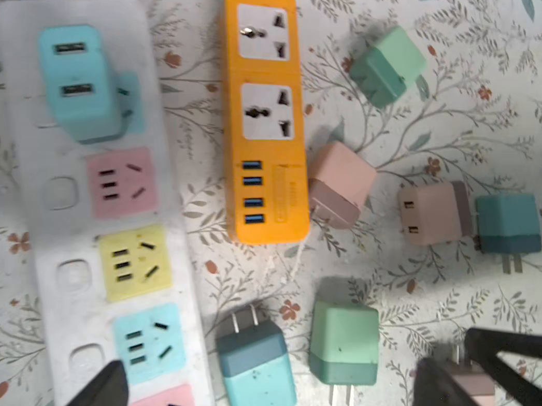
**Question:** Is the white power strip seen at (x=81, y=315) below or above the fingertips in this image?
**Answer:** above

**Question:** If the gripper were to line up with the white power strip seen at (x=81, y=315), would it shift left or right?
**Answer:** left

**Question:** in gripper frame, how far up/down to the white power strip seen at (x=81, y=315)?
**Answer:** down 54 millimetres

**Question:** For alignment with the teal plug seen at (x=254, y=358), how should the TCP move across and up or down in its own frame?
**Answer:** left 9 millimetres, then down 95 millimetres

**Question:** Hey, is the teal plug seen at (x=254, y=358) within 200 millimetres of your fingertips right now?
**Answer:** yes

